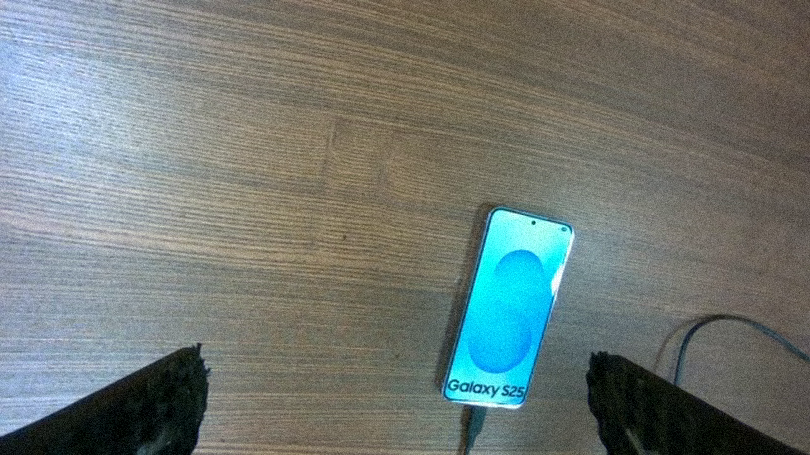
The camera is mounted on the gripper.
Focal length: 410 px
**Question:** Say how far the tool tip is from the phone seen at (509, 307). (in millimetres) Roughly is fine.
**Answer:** 219 millimetres

